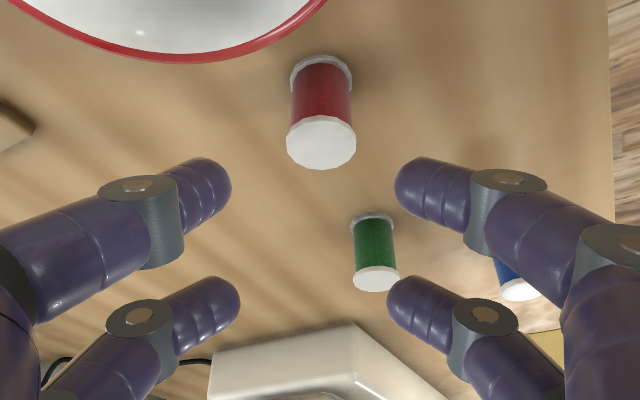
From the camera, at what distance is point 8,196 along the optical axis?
11.27 inches

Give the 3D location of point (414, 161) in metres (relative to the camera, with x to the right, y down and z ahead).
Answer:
(0.029, -0.012, 0.139)

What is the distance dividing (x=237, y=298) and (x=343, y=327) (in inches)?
11.83

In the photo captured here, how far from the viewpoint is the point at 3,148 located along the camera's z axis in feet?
0.788

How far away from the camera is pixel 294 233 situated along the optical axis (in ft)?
1.052

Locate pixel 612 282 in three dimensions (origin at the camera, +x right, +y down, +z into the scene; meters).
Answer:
(0.048, 0.014, 0.074)

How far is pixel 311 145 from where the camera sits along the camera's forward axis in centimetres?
18.6

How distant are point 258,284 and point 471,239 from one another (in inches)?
11.20

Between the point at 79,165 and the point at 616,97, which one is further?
the point at 616,97

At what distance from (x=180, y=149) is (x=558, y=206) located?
20.4 cm

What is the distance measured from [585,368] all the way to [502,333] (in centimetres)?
7.1

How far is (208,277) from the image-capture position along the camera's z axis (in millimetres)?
159

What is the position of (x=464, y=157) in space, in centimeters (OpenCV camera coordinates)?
(8.4, -2.5, 25.8)

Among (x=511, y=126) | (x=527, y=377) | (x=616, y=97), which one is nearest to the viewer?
(x=527, y=377)

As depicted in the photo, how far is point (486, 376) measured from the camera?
0.121 metres

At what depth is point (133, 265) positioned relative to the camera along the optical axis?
4.17 inches

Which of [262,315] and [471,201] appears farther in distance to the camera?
[262,315]

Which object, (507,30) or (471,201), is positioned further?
(507,30)

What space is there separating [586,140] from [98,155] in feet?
0.903

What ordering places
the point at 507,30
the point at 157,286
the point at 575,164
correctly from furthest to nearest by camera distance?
the point at 157,286 > the point at 575,164 > the point at 507,30

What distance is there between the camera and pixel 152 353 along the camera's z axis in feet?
0.420

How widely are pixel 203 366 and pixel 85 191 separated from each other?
1.154 feet

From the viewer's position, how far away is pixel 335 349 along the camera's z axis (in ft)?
1.407
